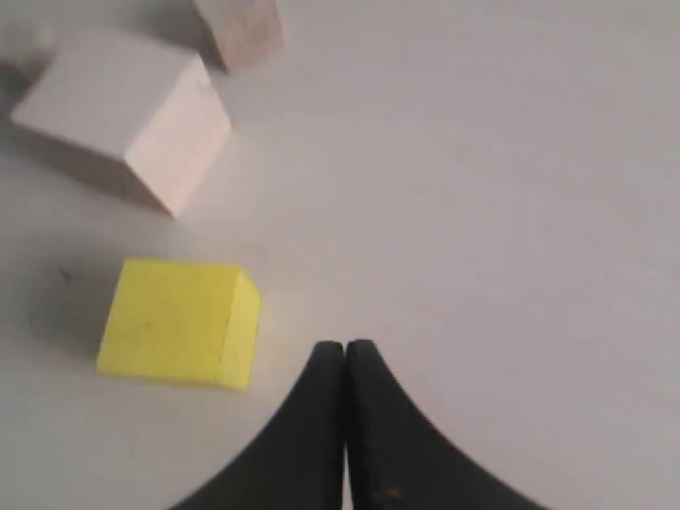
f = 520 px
Query: I want the depth gap: how far behind point (x=40, y=462) is point (x=335, y=84)? Measure in centimetres. Number only.
Result: 9.8
Query: Is point (x=560, y=360) more in the foreground than point (x=308, y=36)? (yes/no)
Result: yes
Query: Which is nearer in depth, point (x=270, y=193) or point (x=659, y=347)?
Result: point (x=659, y=347)
Query: how far away is point (x=378, y=244) from the camera in this shot
Measure in centimetres. Number only.
Result: 33.1
